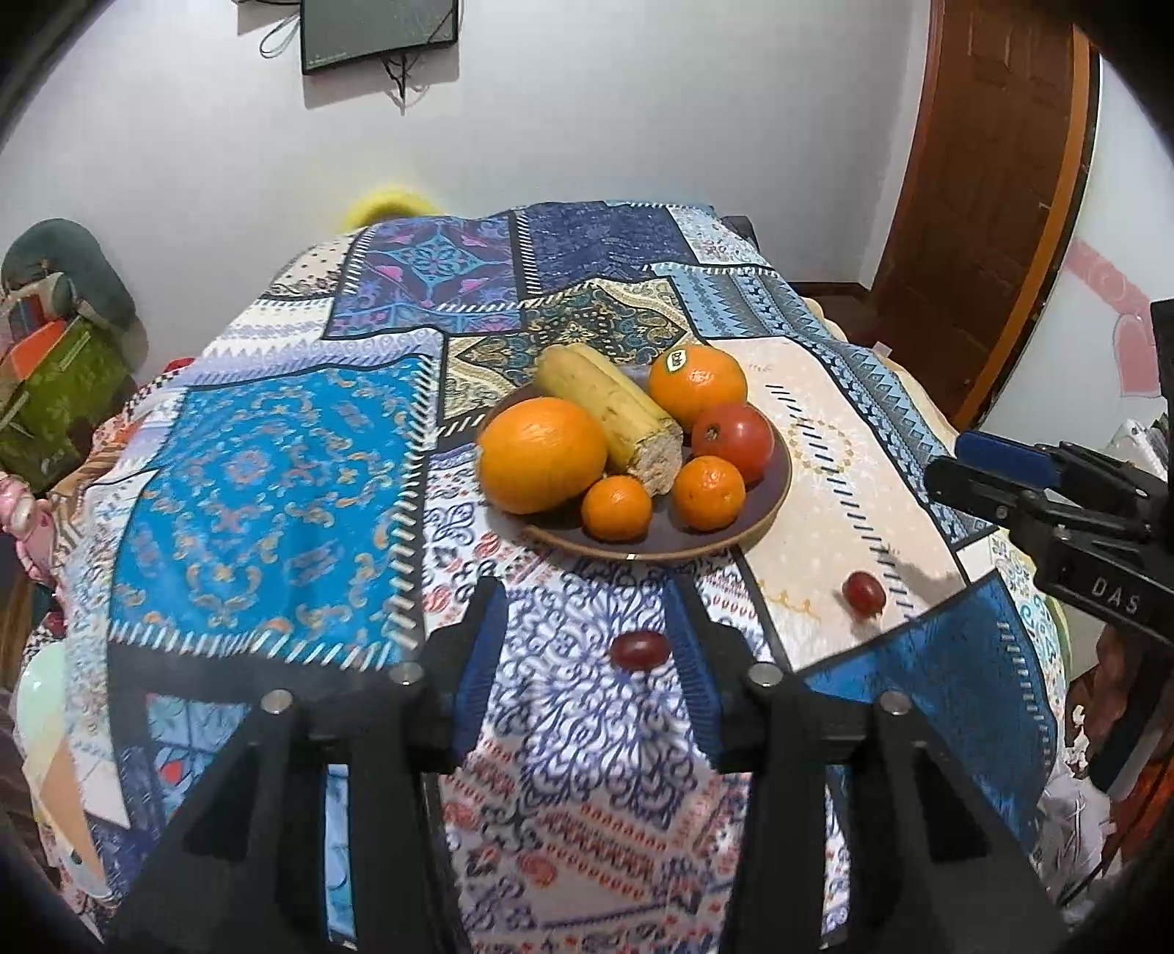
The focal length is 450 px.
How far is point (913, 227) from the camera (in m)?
1.402
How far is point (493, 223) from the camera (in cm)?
52.1
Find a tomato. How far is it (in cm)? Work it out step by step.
Pixel: (733, 440)
Edges: (698, 417), (770, 457)
Size in the image = sqrt((770 - 698)**2 + (457 - 417)**2) = 82 px
Real size ~ 4.6 cm
Distance from the camera = focal length * real size / size in the image = 450 * 4.6 / 82 = 25.2 cm
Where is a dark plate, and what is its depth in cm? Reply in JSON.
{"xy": [661, 547], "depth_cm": 21.0}
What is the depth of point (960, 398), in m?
1.388
